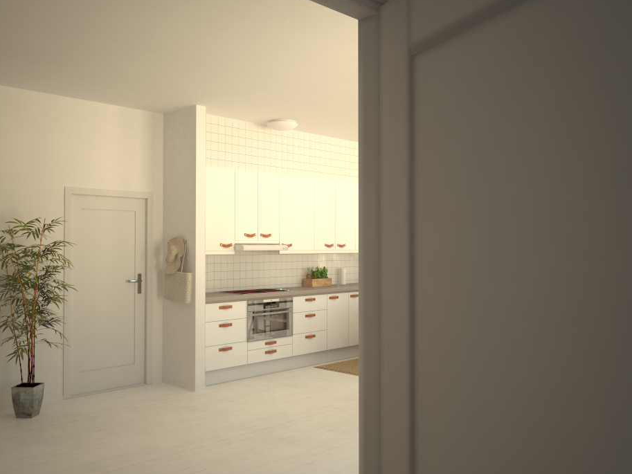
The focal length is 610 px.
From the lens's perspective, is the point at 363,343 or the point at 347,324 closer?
the point at 363,343

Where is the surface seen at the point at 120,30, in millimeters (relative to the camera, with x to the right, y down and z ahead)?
(-1299, -1377, 4057)

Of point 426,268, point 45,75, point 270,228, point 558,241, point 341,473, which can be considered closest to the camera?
point 558,241

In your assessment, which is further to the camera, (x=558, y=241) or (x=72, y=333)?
(x=72, y=333)

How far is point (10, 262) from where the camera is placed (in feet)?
18.0

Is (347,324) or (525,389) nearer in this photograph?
(525,389)

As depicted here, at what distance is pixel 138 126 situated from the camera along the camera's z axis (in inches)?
252

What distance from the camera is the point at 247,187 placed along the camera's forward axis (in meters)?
7.04

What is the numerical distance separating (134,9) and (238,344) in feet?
12.8

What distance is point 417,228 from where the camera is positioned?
1190mm

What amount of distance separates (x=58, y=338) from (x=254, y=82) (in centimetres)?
302

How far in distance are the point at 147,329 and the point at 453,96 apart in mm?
5862

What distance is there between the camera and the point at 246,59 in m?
4.70

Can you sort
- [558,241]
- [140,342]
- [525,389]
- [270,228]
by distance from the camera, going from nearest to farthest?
[558,241] < [525,389] < [140,342] < [270,228]

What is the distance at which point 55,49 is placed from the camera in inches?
175

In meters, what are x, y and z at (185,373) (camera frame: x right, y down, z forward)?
(-1.34, 1.40, 6.29)

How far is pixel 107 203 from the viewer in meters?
6.18

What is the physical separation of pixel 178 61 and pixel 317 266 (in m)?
4.15

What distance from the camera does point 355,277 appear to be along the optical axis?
891 cm

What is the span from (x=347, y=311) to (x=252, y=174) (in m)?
2.20

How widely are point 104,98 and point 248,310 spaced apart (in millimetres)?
2641

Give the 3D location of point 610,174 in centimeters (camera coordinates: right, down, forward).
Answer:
(38, -8, 79)

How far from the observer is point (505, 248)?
0.97m
